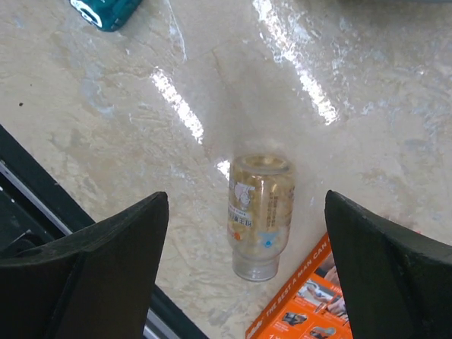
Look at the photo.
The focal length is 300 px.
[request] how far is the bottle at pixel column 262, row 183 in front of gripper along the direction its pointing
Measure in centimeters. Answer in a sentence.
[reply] The bottle at pixel column 262, row 183 lies ahead of the gripper tips, along the gripper axis, by 4.0 cm.
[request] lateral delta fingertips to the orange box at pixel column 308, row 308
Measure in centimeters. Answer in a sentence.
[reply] The left/right gap between the gripper fingers and the orange box measures 5.5 cm to the right.
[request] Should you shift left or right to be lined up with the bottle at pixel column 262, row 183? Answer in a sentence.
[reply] In the photo, the bottle at pixel column 262, row 183 is found to the right of the gripper.
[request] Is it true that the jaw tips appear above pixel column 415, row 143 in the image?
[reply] No.
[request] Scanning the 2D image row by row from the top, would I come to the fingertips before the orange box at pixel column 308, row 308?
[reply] Yes.
